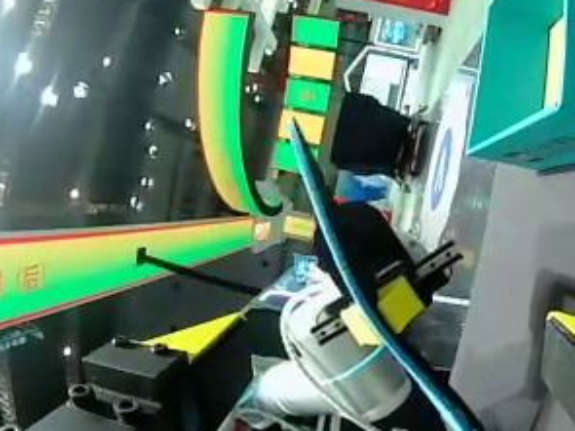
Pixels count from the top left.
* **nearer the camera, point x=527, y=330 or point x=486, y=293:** point x=527, y=330
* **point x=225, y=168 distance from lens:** 8.26 metres
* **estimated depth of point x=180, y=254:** 8.41 metres
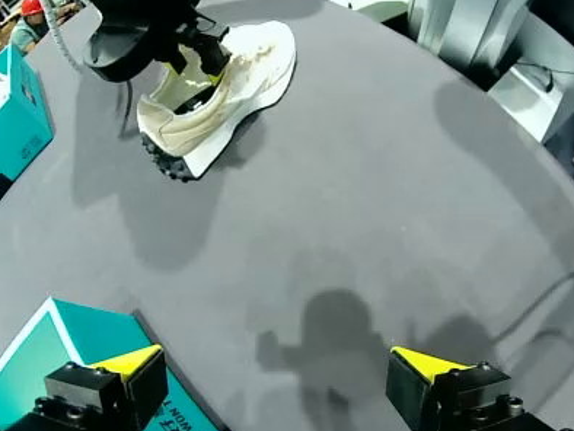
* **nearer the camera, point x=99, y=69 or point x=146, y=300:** point x=99, y=69
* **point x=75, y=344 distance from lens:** 0.18 metres
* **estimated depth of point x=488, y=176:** 0.36 metres
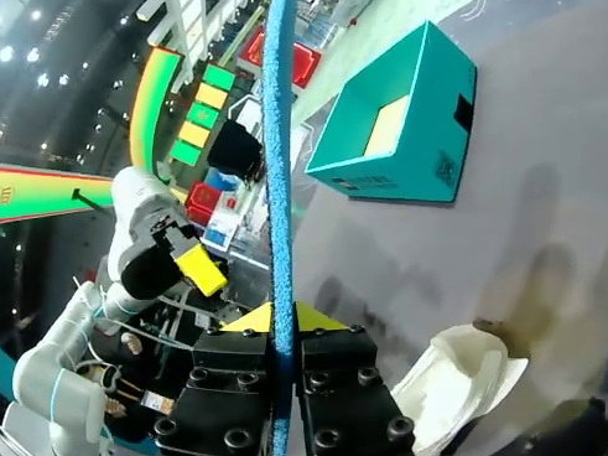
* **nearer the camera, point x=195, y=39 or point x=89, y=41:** point x=89, y=41
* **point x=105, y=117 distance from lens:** 5.13 metres
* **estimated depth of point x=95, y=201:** 6.03 metres
